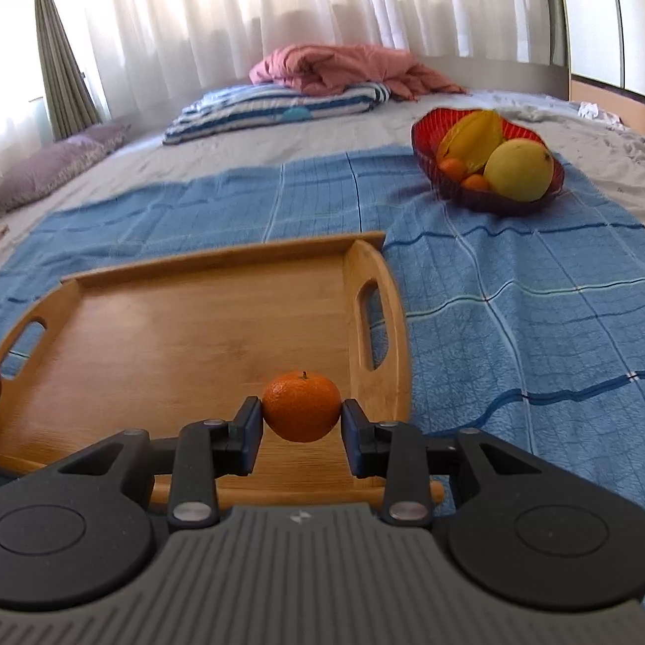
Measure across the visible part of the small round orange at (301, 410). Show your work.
True size ≈ 2.7 cm
Edges: (301, 371), (301, 442)
Apparent size = 442 − 371 = 71 px
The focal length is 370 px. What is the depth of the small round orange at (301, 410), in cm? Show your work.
Distance = focal length × true size ÷ apparent size = 370 × 2.7 ÷ 71 = 14.1 cm
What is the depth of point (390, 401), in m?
0.189
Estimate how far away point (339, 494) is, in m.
0.158
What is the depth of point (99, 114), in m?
1.418
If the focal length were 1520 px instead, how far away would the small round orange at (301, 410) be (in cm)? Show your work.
Distance = focal length × true size ÷ apparent size = 1520 × 2.7 ÷ 71 = 57.8 cm
